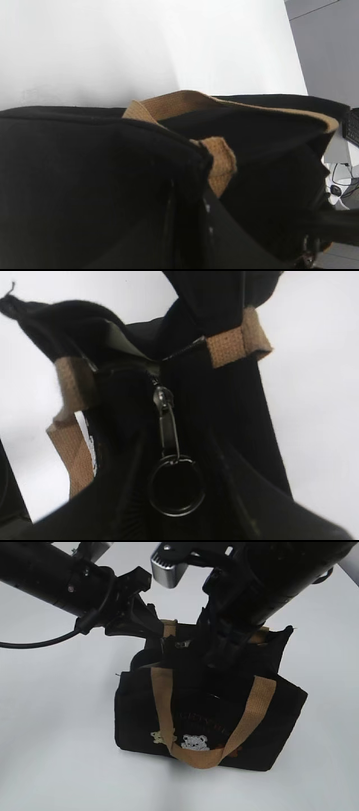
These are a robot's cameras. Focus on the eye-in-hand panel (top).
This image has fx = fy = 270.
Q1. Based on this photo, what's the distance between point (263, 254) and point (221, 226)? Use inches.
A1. ~0.6 in.

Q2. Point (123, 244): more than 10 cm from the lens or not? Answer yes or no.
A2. No.

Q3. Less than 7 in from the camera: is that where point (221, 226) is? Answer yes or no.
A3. Yes.

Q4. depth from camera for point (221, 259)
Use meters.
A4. ~0.065 m.

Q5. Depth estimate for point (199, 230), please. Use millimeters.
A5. ~79 mm.

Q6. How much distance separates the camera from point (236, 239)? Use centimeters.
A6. ~7.3 cm.

